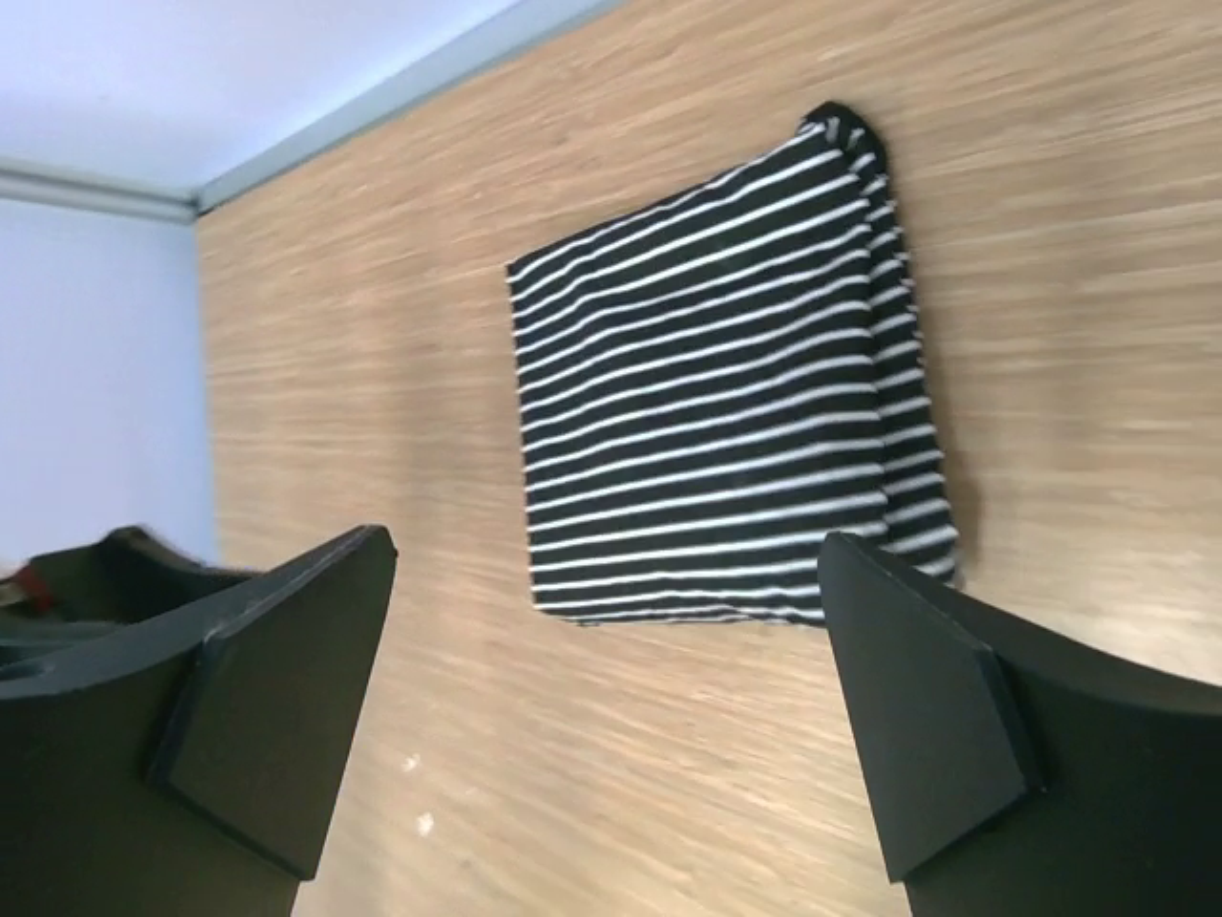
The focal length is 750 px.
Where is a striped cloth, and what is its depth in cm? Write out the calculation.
Position in the image: (722, 396)
Edges: (680, 193), (754, 620)
Span in pixels = sqrt((754 - 680)**2 + (620 - 193)**2) = 433 px
True span ~ 17.1 cm
Distance = focal length * true span / span in pixels = 750 * 17.1 / 433 = 29.6 cm
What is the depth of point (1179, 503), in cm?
21.9
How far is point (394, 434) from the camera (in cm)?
50.2
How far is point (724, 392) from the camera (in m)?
0.281
